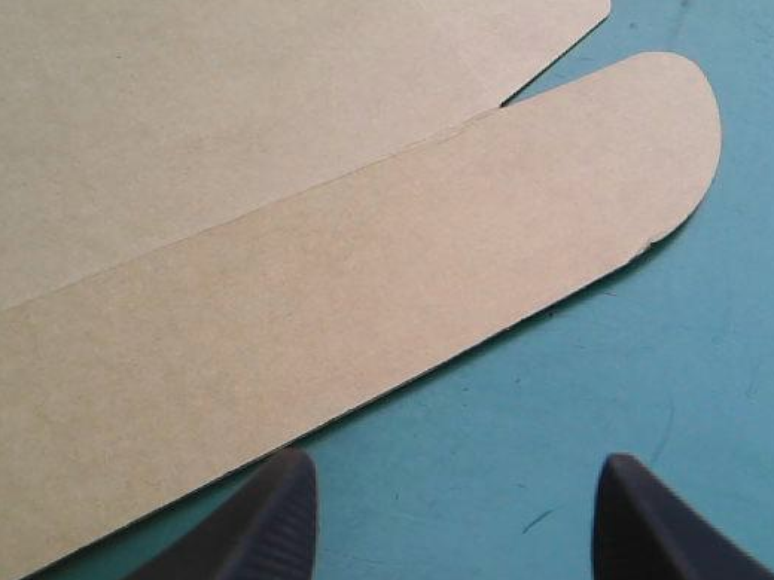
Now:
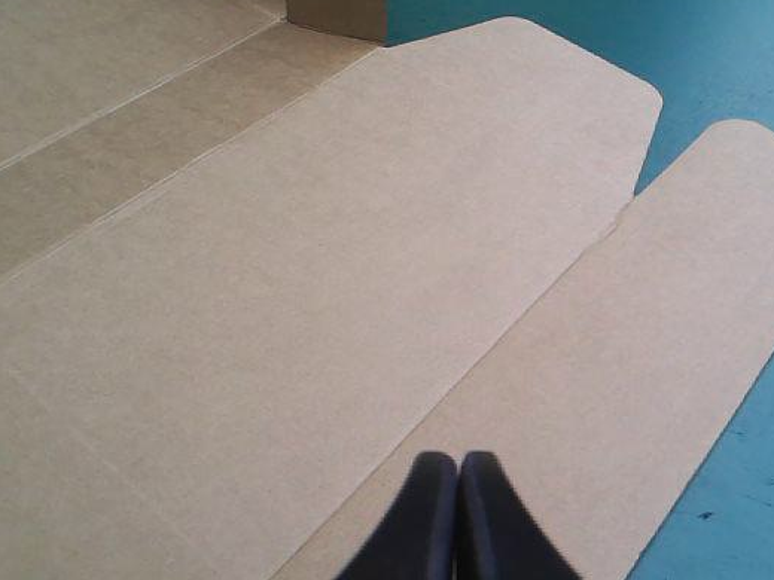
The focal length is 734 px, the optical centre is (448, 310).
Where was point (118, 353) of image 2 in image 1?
out of view
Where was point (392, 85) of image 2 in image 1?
out of view
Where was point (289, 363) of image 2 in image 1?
[83, 231]
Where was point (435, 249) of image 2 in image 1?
[237, 86]
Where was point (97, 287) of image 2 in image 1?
out of view
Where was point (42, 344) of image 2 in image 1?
out of view
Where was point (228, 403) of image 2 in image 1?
[16, 284]
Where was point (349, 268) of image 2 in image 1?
[138, 119]
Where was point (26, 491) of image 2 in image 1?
out of view
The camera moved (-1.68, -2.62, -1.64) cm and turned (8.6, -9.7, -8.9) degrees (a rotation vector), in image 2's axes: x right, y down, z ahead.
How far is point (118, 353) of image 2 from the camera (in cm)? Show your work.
In image 1: out of view, so can't triangulate
Depth ~ 31.8 cm
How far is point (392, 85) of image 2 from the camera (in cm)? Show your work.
In image 1: out of view, so can't triangulate
Depth ~ 44.9 cm
